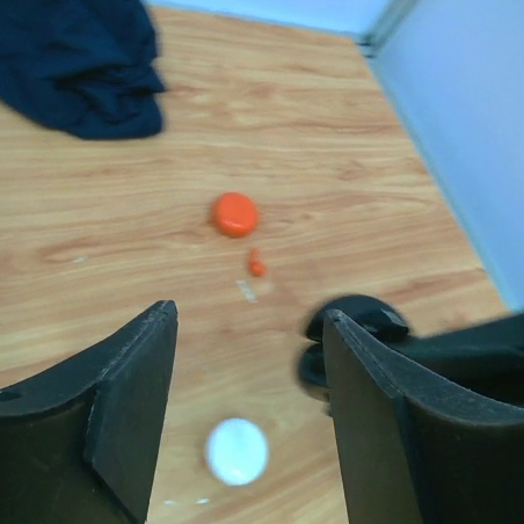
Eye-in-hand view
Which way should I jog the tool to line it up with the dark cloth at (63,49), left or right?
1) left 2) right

1

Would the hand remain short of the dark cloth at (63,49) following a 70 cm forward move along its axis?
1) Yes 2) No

2

